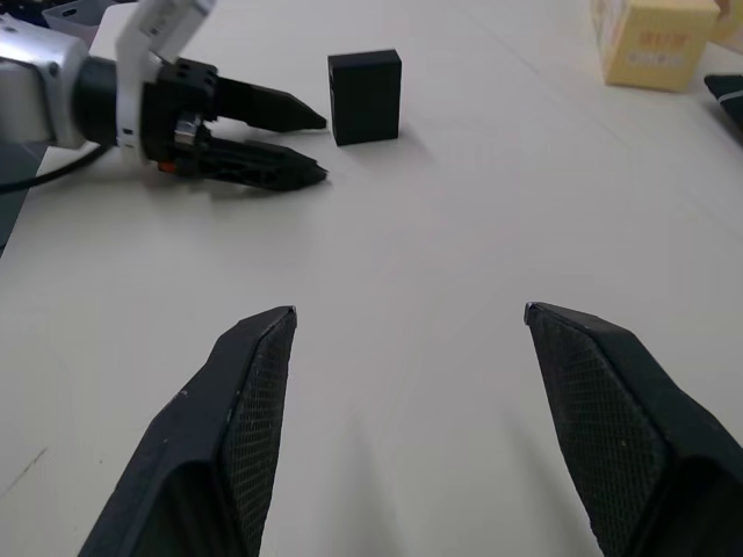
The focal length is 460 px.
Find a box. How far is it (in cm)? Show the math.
Pixel: (366, 96)
Edges: (363, 52), (369, 141)
Span in pixels = √((369 − 363)² + (141 − 52)²) = 89 px
Real span ≈ 5.8 cm
Depth = focal length × real span ÷ span in pixels = 460 × 5.8 ÷ 89 = 30.0 cm
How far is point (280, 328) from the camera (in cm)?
8.8
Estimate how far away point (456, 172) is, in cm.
30.7
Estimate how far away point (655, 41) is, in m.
0.35
